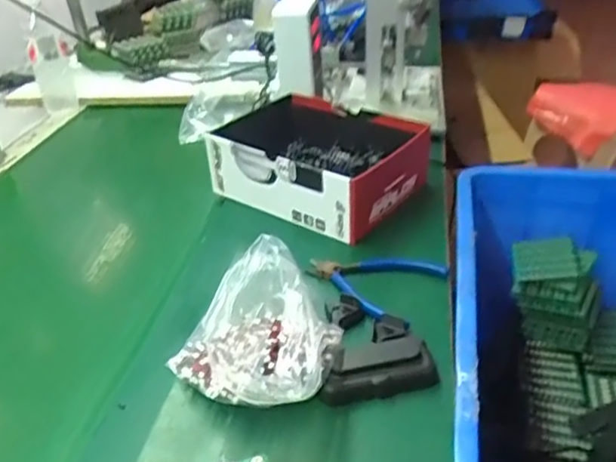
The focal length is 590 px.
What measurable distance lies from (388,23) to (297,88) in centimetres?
20.6

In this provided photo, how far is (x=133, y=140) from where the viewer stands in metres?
1.32

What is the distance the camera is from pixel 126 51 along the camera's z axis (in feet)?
4.16

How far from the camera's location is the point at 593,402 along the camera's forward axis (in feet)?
2.57

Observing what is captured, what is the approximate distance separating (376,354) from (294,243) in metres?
0.27

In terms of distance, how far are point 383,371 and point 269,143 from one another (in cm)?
55.9

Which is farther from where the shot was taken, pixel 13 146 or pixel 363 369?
pixel 13 146

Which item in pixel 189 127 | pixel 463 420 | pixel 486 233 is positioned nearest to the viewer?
pixel 463 420

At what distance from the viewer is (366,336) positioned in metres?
0.57

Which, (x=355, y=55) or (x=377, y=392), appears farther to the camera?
(x=355, y=55)

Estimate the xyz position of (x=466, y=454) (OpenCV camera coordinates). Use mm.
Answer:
(120, 170, 447)

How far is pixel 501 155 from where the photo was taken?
5.987 ft

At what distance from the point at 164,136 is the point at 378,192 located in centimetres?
73.0

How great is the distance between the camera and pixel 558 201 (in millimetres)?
852

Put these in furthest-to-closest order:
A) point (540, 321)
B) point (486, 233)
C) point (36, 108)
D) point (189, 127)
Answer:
point (36, 108) > point (189, 127) > point (486, 233) > point (540, 321)

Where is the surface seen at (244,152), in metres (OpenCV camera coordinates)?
(-0.081, -0.100, 0.757)

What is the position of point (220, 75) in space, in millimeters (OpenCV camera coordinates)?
(-166, -295, 1116)

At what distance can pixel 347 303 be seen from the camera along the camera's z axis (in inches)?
23.91

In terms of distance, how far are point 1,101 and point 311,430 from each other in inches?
45.46

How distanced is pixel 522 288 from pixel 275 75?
0.50 m

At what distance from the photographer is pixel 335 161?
800 mm

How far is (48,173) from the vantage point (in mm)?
1343

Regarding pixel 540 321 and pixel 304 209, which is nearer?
pixel 304 209
